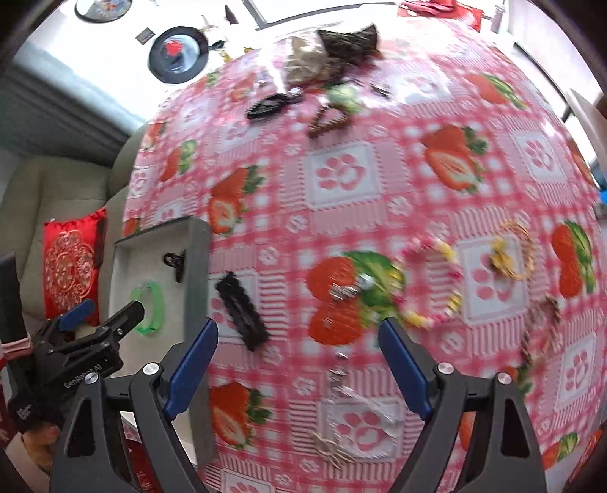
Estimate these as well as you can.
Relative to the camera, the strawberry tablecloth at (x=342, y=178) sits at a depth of 217 mm.
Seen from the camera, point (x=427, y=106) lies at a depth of 198 mm.
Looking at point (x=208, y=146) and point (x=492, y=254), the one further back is point (x=208, y=146).
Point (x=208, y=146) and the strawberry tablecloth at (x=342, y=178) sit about 223 mm from each other.
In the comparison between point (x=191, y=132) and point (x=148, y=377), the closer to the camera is point (x=148, y=377).
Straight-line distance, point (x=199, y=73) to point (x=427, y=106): 1743 mm.
